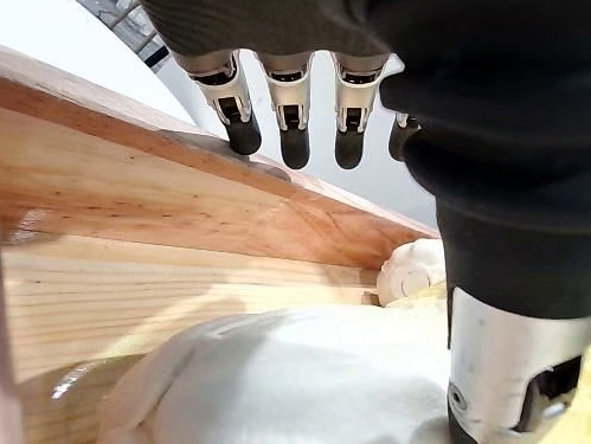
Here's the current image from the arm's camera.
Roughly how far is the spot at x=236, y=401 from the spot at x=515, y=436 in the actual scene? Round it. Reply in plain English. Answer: Taking depth into account, the spot at x=236, y=401 and the spot at x=515, y=436 are 7 centimeters apart.
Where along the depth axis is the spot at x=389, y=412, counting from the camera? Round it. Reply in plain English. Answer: From the lens, the spot at x=389, y=412 is about 9 centimeters away.
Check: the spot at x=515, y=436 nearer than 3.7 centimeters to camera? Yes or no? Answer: No.
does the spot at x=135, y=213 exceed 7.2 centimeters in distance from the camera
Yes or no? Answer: Yes.
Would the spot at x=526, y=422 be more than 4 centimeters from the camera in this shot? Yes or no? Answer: Yes.
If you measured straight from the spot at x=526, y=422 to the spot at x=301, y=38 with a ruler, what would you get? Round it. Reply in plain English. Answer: Going straight from the spot at x=526, y=422 to the spot at x=301, y=38 covers 10 centimeters.
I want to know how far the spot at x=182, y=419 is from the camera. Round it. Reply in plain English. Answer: The depth of the spot at x=182, y=419 is 9 centimeters.
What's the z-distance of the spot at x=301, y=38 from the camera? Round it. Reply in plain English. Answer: Measured from the camera, the spot at x=301, y=38 is 9 centimeters away.
